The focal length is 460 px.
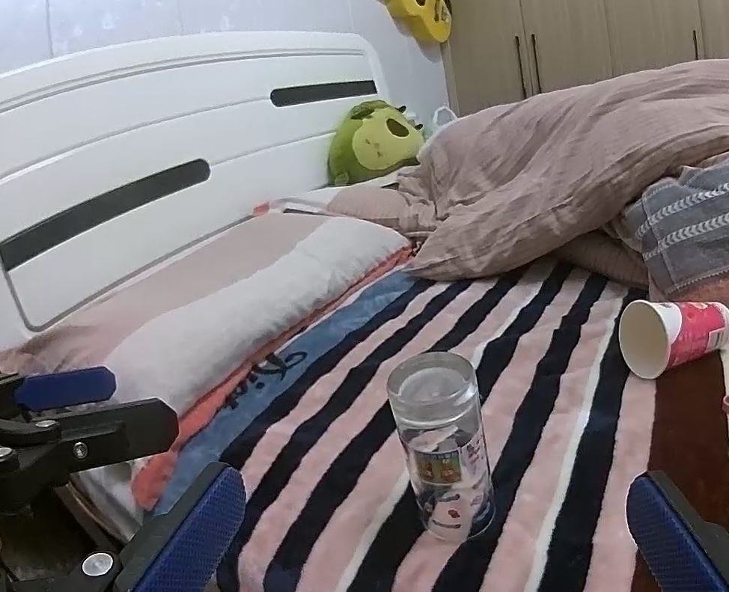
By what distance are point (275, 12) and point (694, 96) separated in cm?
127.3

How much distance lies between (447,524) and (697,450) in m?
0.223

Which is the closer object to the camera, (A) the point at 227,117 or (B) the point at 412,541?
(B) the point at 412,541

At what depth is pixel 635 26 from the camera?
157.9 centimetres

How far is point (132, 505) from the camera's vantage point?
17.05 inches

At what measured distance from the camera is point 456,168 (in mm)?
932

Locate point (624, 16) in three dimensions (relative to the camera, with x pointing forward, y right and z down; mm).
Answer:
(1591, 1125, -1339)

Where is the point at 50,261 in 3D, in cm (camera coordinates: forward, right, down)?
(72.7, -60.1, -7.9)

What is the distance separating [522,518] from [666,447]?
14.3 cm

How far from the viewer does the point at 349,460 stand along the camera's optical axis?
40.9 cm

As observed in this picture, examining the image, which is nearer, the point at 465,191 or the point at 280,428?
the point at 280,428

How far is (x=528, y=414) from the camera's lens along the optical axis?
415 mm

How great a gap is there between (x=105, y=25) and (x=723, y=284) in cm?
134.5

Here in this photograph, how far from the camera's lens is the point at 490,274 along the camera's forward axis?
0.749 metres

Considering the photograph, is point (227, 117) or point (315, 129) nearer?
point (227, 117)

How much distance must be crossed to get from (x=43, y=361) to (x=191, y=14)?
1.005 metres

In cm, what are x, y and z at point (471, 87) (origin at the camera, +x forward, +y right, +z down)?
(219.0, 52.0, -109.8)

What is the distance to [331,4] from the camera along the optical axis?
150.4cm

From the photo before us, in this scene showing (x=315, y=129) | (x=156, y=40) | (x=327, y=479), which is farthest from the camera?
(x=315, y=129)

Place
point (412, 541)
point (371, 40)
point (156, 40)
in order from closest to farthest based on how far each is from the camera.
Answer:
point (412, 541)
point (156, 40)
point (371, 40)

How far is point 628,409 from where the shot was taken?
373 millimetres

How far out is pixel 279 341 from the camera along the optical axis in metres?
0.640

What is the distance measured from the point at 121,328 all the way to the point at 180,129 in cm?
59.6
